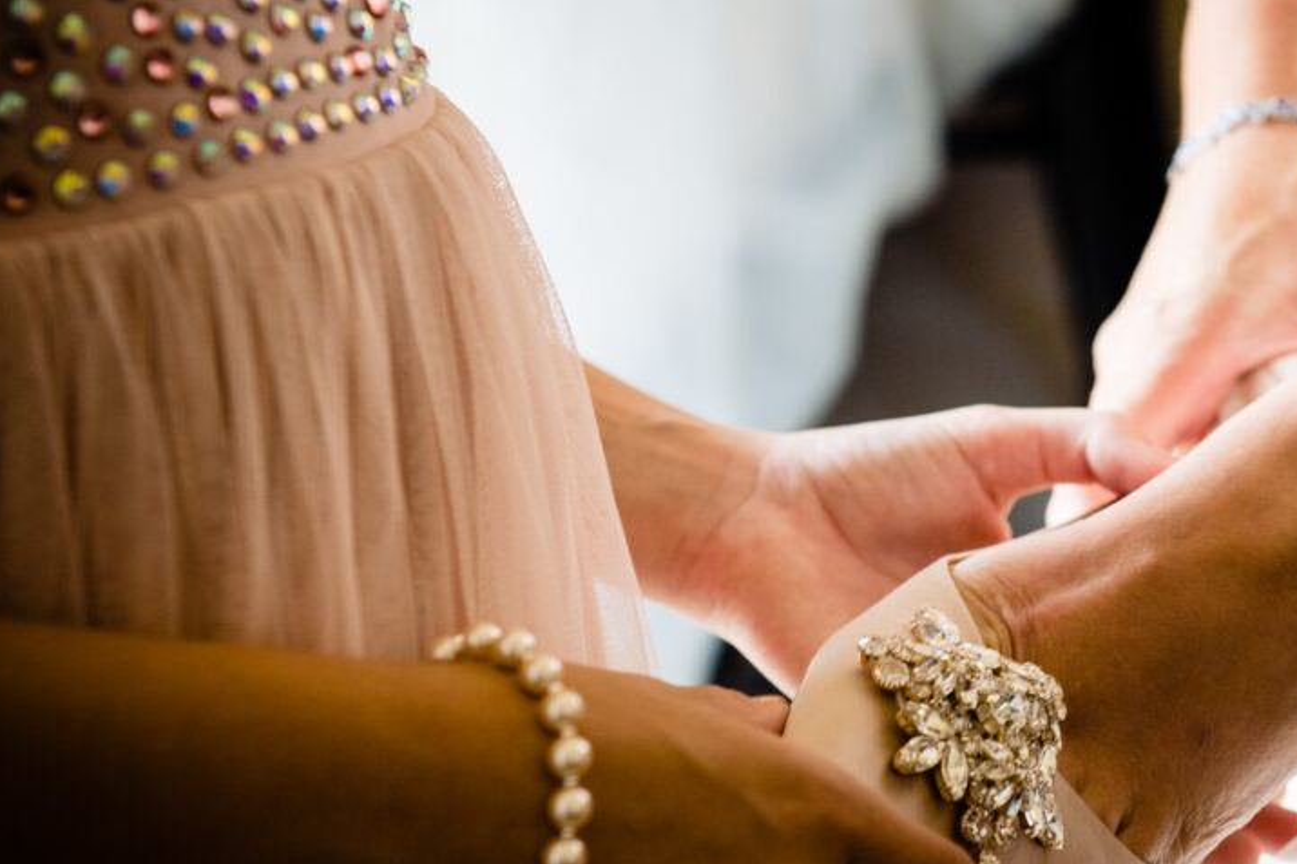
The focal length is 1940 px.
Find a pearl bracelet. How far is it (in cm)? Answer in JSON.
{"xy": [558, 814], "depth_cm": 30.1}
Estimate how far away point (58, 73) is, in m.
0.301
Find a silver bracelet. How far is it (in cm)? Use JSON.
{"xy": [1250, 120], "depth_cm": 53.1}
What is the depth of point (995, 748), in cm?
38.0
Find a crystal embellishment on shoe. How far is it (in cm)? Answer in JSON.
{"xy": [975, 730], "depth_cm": 38.2}
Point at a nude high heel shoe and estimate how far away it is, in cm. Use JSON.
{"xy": [875, 739], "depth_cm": 37.8}
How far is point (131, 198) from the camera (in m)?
0.307
